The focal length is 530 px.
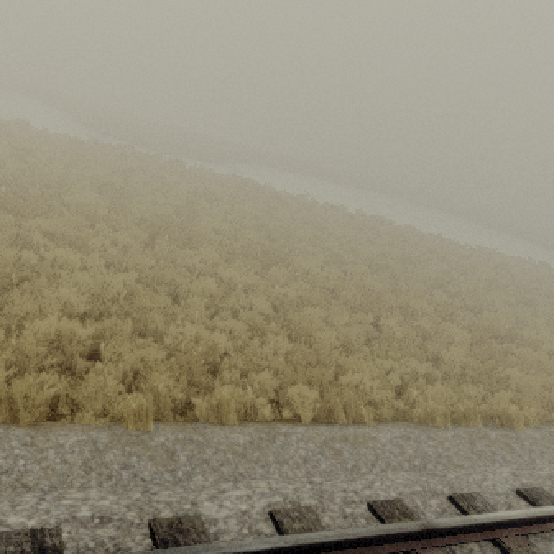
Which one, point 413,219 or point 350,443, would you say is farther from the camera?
point 413,219

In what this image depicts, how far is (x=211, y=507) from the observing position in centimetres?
454

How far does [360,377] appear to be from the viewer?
8204mm

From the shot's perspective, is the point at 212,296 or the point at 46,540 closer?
the point at 46,540

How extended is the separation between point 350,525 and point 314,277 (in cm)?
902

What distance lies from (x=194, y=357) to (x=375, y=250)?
46.6 feet

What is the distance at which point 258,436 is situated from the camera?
19.8 feet

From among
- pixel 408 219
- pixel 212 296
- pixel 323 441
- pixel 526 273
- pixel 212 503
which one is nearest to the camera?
pixel 212 503

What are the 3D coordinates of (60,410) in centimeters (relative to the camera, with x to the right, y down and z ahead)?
(-246, 148, 585)

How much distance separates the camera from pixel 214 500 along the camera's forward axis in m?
4.65

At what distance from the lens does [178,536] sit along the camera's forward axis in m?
4.06

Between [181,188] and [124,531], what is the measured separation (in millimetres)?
16947

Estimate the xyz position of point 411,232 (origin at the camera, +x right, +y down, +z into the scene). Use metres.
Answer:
(7.12, -2.54, 29.29)

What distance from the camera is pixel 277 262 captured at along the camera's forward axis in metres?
14.9

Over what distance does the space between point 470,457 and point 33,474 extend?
530 cm

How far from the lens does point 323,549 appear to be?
439 cm

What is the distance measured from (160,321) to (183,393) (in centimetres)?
226

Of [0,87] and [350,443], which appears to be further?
[0,87]

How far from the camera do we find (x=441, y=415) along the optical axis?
815cm

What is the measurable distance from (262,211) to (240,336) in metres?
12.5

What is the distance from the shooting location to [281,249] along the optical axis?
15.1 m

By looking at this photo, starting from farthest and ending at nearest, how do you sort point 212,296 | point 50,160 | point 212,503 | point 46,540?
1. point 50,160
2. point 212,296
3. point 212,503
4. point 46,540
